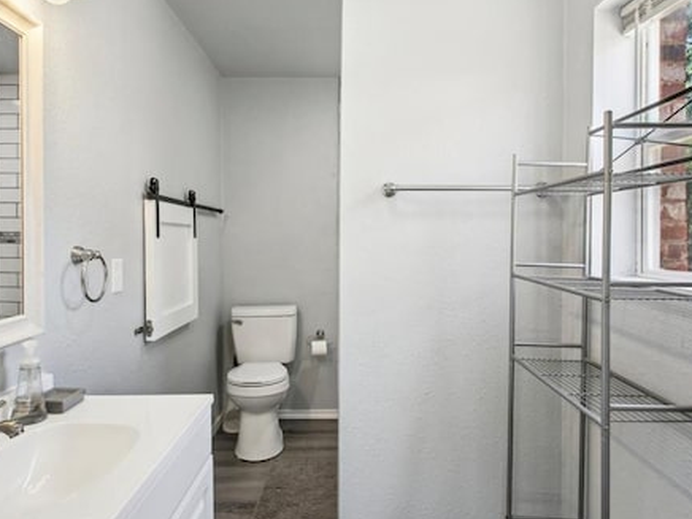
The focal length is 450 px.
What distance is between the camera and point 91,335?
4.83 feet

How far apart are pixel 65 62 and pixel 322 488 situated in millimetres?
2147

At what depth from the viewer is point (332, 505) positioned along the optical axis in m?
2.16

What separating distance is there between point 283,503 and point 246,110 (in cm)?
244

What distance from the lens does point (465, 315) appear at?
167 cm

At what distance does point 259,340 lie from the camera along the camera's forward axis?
292 cm

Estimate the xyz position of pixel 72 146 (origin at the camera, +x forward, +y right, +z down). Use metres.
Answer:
(1.33, -0.84, -0.35)

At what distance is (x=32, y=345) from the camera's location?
112cm

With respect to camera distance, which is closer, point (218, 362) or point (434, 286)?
point (434, 286)

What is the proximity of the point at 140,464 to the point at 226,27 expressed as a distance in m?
2.22

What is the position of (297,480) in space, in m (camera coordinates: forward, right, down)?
(2.39, -0.26, 1.15)

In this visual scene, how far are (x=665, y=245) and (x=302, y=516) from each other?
1.82m

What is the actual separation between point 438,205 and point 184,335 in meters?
1.55

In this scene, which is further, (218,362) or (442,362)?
(218,362)

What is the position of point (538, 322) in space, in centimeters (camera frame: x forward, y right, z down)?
(169, 71, 23)

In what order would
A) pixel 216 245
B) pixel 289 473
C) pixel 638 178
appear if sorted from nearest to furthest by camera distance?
pixel 638 178 → pixel 289 473 → pixel 216 245

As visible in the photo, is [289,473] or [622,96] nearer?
[622,96]

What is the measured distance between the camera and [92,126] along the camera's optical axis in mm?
1447

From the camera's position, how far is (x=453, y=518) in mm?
1710

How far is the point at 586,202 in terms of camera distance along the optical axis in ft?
4.93

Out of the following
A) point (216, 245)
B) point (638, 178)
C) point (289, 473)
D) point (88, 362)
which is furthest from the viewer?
point (216, 245)

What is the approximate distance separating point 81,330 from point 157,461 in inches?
27.7

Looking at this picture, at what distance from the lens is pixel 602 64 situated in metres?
1.46
